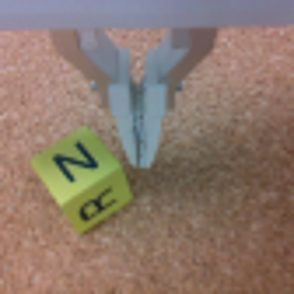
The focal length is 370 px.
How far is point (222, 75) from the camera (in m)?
0.25
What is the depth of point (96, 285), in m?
0.18
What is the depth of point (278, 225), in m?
0.18
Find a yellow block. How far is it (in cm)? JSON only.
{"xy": [85, 180], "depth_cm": 17.3}
